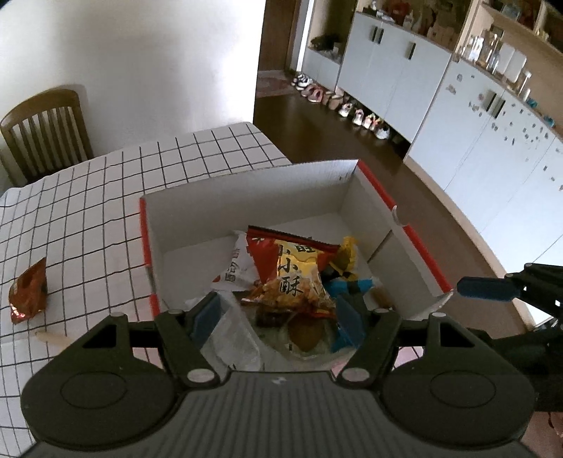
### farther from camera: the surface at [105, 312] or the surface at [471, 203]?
the surface at [471, 203]

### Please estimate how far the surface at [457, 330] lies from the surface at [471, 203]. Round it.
1.8 metres

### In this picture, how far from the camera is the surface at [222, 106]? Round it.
1.1 metres

